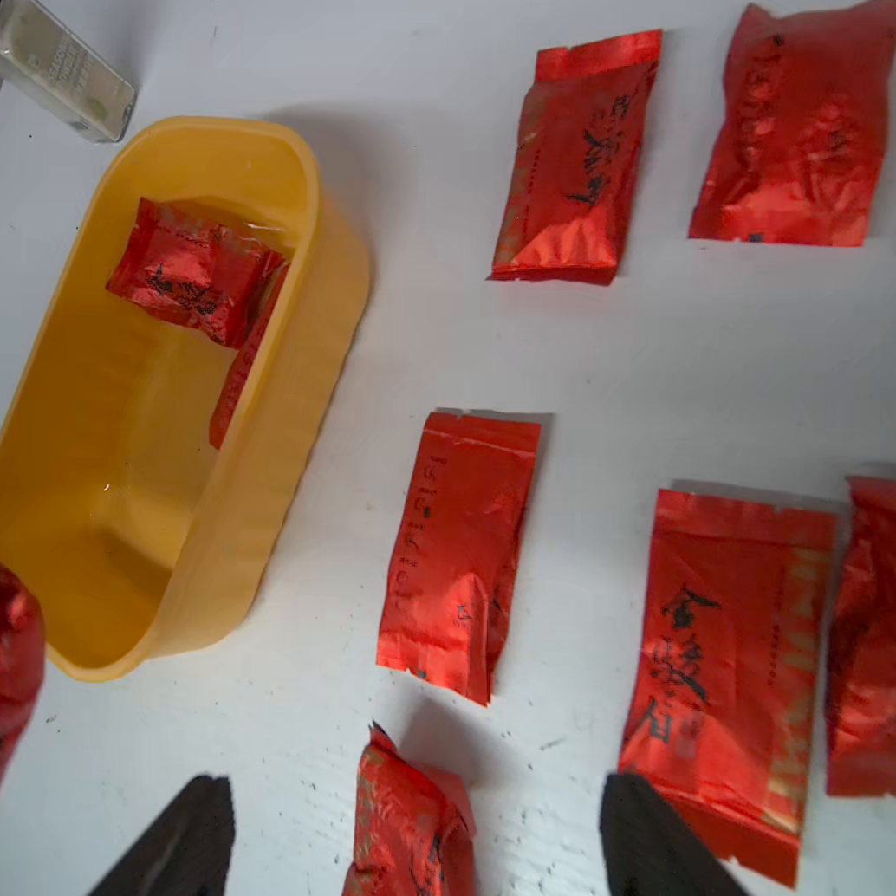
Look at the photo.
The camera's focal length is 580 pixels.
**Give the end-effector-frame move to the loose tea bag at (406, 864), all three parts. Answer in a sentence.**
Using the gripper's own axes, the move from the fingertips to the loose tea bag at (406, 864) is 0 centimeters to the left, 12 centimeters down and 7 centimeters forward.

